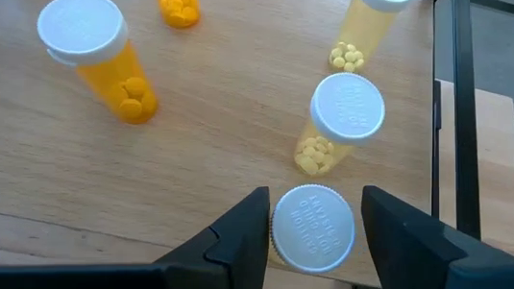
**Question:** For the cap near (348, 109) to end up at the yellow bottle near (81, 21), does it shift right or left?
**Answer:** left

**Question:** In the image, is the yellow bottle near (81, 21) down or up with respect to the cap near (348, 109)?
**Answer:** up

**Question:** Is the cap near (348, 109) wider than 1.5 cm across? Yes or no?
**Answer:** yes

